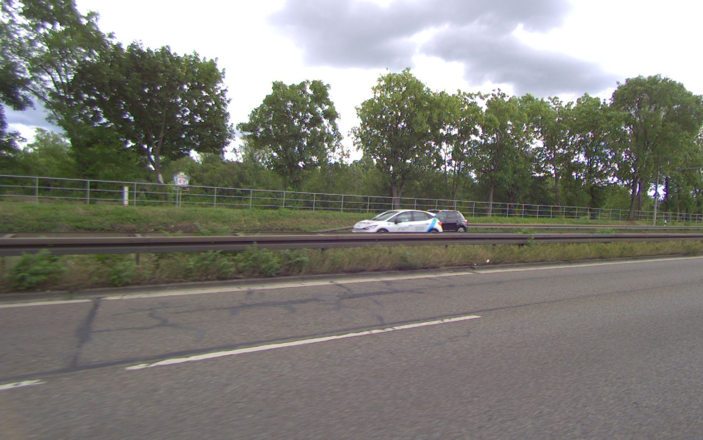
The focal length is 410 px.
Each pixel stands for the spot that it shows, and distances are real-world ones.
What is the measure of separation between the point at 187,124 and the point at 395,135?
50.4ft

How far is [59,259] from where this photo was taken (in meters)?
7.61

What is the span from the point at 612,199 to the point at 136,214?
211ft

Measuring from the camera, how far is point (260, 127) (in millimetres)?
30654

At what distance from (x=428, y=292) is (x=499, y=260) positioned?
5161 mm

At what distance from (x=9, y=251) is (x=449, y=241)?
9.60 m

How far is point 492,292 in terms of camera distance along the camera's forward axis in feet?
25.5

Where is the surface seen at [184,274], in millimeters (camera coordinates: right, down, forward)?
(-3234, 1010, 8121)

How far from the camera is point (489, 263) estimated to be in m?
11.5

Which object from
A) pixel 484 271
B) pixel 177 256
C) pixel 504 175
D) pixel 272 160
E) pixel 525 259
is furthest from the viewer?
pixel 504 175

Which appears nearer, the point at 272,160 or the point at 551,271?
the point at 551,271

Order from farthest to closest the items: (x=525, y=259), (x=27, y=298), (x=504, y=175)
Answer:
(x=504, y=175)
(x=525, y=259)
(x=27, y=298)

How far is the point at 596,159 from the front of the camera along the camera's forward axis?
56.9 metres

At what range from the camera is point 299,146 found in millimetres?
28854

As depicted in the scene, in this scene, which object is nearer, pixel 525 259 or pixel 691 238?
pixel 525 259

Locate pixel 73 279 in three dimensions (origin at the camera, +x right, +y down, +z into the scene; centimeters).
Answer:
(-472, 98, 720)

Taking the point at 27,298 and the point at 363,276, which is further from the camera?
the point at 363,276

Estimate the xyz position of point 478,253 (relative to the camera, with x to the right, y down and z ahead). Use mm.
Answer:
(3691, 934, 11828)

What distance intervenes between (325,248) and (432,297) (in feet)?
11.7

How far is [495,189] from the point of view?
152 ft

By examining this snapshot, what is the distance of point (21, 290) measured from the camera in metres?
6.74

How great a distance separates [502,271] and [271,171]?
2759cm

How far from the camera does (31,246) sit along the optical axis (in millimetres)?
7191
